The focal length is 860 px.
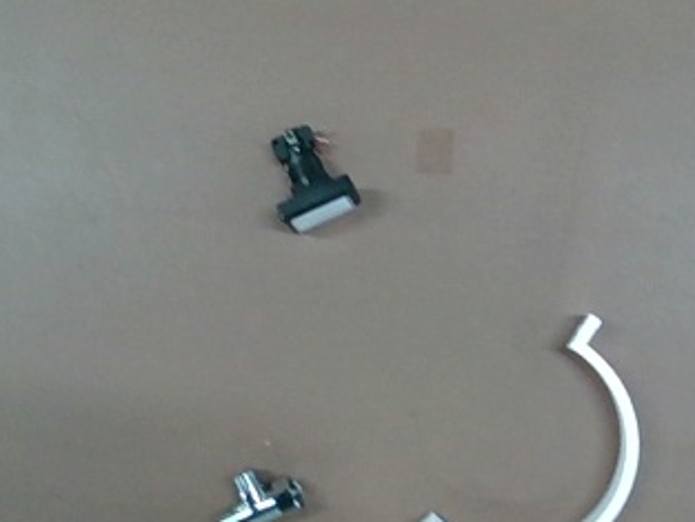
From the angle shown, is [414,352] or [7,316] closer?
[414,352]

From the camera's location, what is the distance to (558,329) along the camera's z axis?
0.553m

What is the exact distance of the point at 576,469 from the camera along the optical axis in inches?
21.46

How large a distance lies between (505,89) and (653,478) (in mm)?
271

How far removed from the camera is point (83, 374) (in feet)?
1.940

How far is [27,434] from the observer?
0.593m

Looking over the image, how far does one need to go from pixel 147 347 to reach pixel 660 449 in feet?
1.139

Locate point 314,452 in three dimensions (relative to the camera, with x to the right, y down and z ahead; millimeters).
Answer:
(-22, 128, 568)

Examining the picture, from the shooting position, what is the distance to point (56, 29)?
0.608 meters

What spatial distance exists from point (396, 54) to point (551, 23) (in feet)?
0.334

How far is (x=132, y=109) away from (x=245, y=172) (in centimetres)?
8.8

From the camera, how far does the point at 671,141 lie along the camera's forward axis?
55.2cm

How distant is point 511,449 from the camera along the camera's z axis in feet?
1.809

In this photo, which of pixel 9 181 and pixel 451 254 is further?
pixel 9 181

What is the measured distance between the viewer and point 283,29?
1.931 ft

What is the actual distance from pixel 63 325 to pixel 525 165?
327 millimetres

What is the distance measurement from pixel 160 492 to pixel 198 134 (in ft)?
0.793

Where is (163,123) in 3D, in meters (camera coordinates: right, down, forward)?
(-0.122, -0.090, 0.595)

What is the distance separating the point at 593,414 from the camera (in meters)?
0.546

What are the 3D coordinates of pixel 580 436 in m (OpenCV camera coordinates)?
(0.152, 0.115, 0.546)

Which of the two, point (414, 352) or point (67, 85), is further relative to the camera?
point (67, 85)
